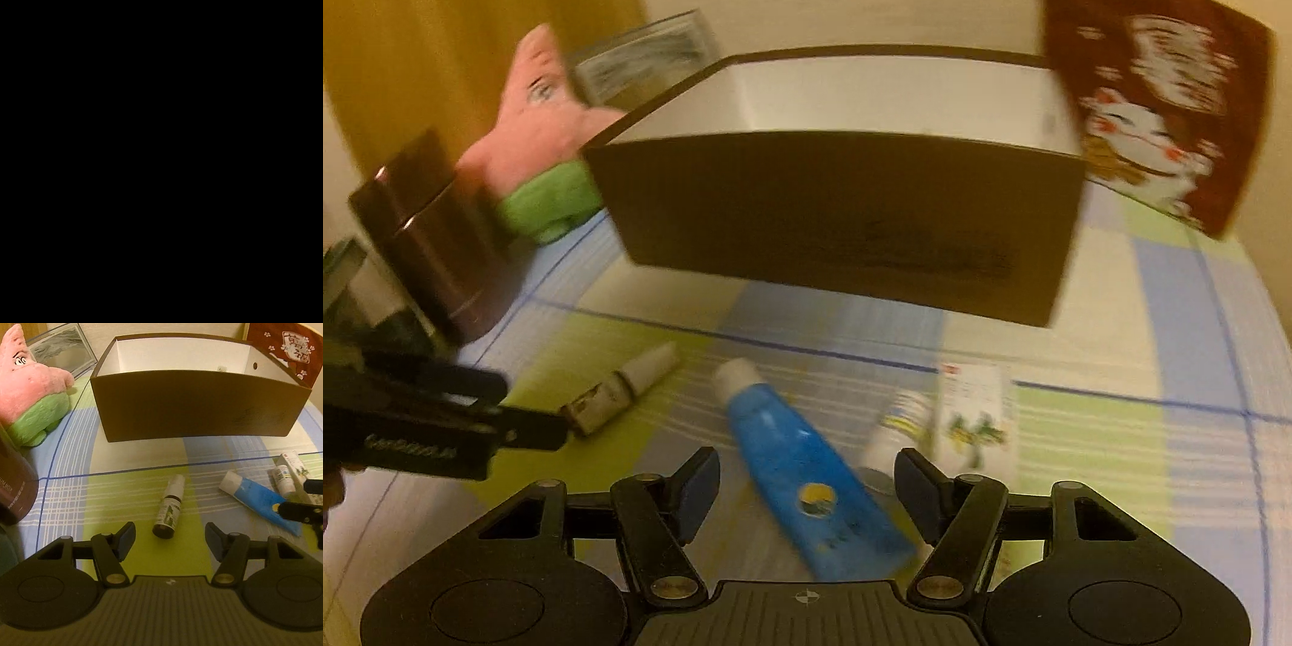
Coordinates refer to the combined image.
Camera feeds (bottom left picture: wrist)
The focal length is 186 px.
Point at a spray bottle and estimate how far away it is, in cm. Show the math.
Location: (169, 508)
Opposite edges: (160, 503), (180, 509)
Size in pixels = √((180 - 160)² + (509 - 503)²) = 21 px
Actual size ≈ 2.4 cm
Depth = focal length × actual size / size in pixels = 186 × 2.4 / 21 = 21.3 cm
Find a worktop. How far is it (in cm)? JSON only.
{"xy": [76, 482], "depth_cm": 24.5}
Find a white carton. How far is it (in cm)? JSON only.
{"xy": [299, 472], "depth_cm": 23.7}
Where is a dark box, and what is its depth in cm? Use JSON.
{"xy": [200, 407], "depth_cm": 24.7}
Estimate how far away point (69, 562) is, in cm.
6.5
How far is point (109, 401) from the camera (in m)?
0.219
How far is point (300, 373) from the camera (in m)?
0.355
